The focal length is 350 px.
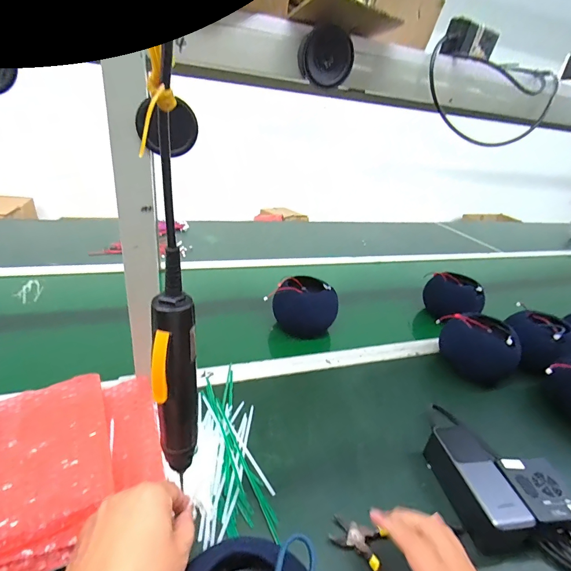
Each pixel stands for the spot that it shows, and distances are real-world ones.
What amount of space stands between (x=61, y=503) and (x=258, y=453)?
0.717 ft

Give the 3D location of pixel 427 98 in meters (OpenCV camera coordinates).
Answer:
(0.203, -0.266, 0.492)

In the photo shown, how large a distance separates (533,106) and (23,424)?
2.944 ft

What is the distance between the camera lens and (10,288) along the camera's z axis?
0.738 metres

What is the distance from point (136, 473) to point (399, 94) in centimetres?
61.3

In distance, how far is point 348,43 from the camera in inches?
15.90

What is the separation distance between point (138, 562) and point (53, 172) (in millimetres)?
2358

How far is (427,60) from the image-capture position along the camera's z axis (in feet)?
1.591

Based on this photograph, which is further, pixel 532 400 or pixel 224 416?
pixel 532 400

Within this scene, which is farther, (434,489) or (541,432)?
(541,432)

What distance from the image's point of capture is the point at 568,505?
39.3 cm

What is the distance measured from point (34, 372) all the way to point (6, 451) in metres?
0.269

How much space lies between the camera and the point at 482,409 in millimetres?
643

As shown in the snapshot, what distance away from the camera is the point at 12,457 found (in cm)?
38.7

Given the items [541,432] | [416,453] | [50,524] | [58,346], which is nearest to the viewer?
[50,524]

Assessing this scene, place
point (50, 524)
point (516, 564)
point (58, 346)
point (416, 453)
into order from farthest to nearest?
point (58, 346)
point (416, 453)
point (516, 564)
point (50, 524)

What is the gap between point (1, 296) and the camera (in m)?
0.708

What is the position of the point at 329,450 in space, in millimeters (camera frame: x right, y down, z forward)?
(62, 229, 480)

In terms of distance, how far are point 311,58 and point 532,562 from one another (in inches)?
24.48

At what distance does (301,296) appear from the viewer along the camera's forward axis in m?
0.720

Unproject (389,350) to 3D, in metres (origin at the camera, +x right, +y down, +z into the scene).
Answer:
(0.212, 0.133, 0.705)

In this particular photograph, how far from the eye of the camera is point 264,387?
1.841ft

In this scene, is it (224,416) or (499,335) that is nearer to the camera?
(224,416)
